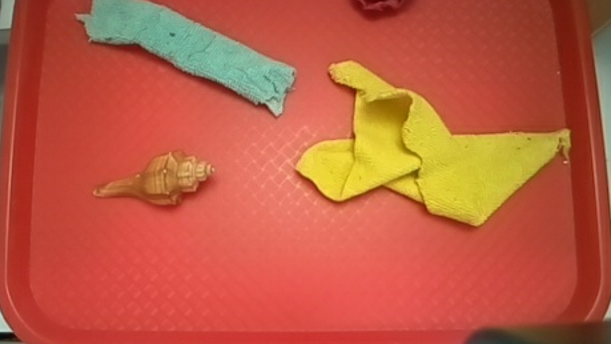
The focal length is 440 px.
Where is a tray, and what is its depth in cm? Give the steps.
Position in the image: (290, 291)
Edges: (3, 146), (602, 146)
Span in pixels = 602 - 3 = 599 px
Physical span ≈ 41.8 cm
Distance from the camera = focal length × physical span / span in pixels = 440 × 41.8 / 599 = 30.7 cm
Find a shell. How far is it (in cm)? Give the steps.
Position in the image: (163, 180)
Edges: (145, 167), (165, 206)
Span in pixels = √((165 - 145)² + (206 - 167)²) = 44 px
Physical span ≈ 2.8 cm
Distance from the camera = focal length × physical span / span in pixels = 440 × 2.8 / 44 = 28.0 cm
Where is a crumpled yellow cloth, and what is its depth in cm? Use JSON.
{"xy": [425, 152], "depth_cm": 28.2}
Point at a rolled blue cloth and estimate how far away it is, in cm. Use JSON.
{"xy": [185, 44], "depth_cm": 30.0}
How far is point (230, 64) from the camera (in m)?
0.298
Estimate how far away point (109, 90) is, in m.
0.309
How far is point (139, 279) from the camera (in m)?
0.295
